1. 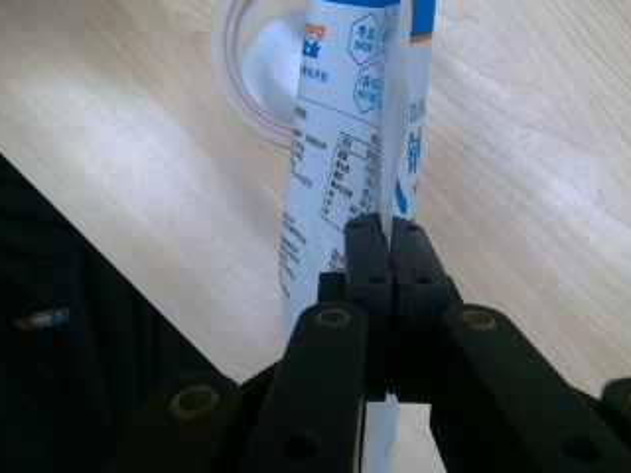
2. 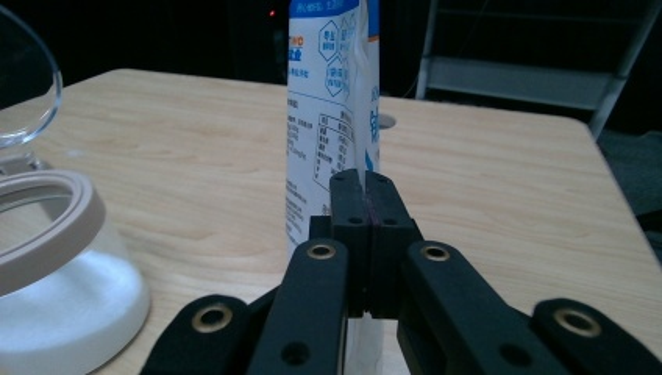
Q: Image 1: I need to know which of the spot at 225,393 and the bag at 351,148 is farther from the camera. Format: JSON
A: {"value": "bag at 351,148"}
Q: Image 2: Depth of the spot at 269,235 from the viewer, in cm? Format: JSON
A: {"value_cm": 27.6}
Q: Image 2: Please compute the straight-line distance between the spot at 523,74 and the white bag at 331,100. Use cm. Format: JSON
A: {"value_cm": 156.4}
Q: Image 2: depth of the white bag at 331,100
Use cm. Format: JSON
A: {"value_cm": 12.3}
